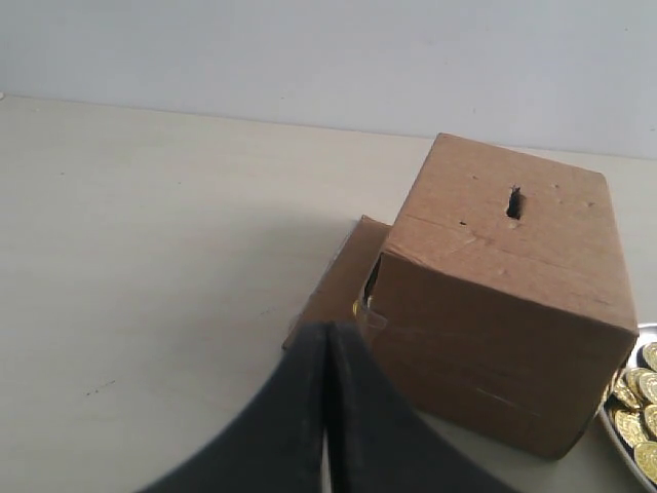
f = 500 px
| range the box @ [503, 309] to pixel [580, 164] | 50 centimeters |
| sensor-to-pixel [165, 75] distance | 64 centimeters |
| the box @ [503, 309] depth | 27 centimeters |
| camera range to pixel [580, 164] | 69 centimeters |
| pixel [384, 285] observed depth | 29 centimeters |
